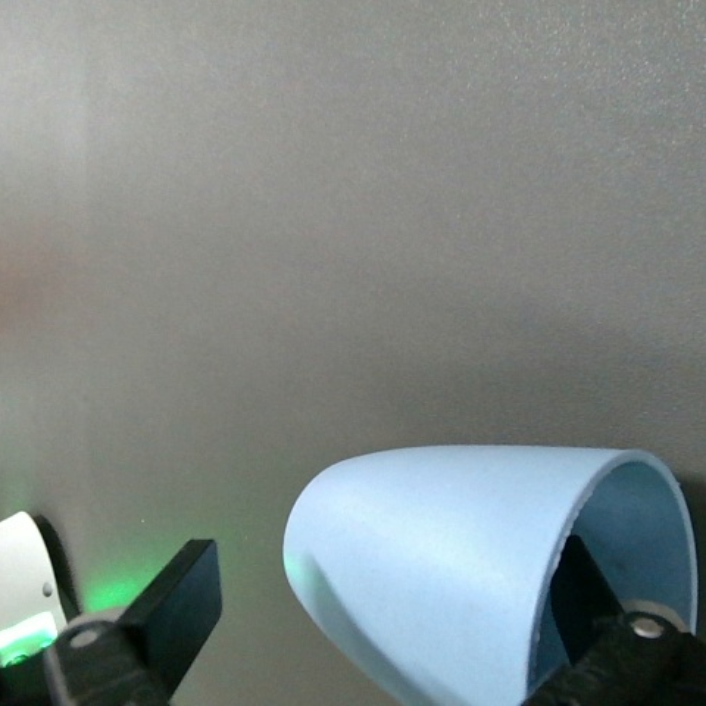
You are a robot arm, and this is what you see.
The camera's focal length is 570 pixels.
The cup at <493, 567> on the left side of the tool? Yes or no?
no

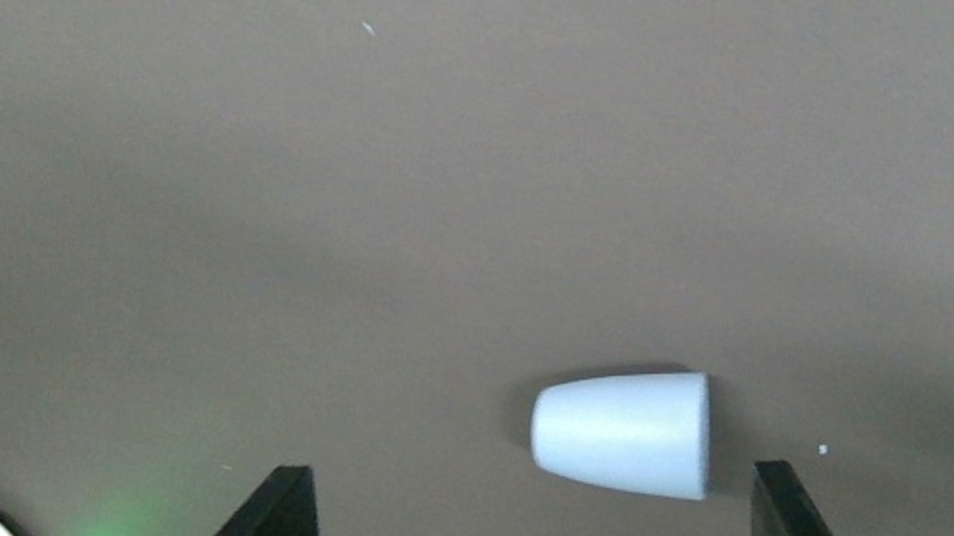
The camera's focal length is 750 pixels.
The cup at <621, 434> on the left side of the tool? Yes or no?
no

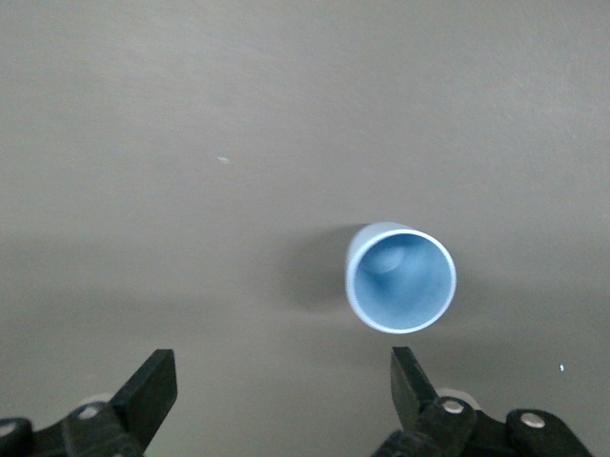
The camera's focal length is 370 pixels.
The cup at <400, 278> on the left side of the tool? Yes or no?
no

